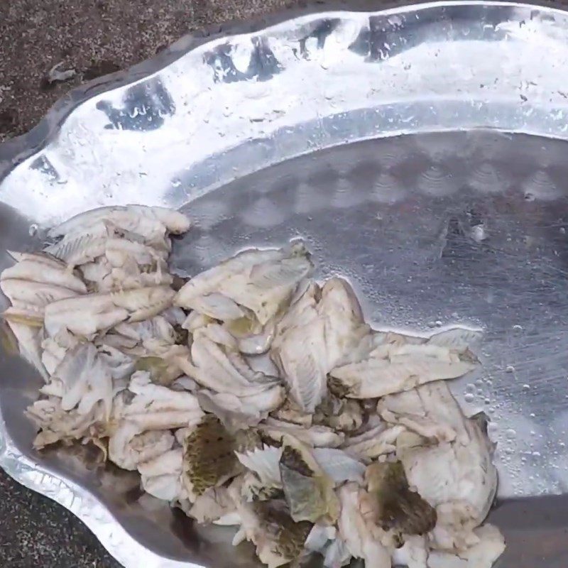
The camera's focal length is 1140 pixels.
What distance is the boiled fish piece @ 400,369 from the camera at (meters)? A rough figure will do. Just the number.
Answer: 0.64
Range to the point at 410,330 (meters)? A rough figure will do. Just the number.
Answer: 0.69
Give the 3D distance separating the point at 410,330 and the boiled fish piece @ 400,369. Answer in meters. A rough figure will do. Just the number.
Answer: 0.05
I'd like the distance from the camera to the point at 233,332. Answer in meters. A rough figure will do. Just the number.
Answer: 0.67
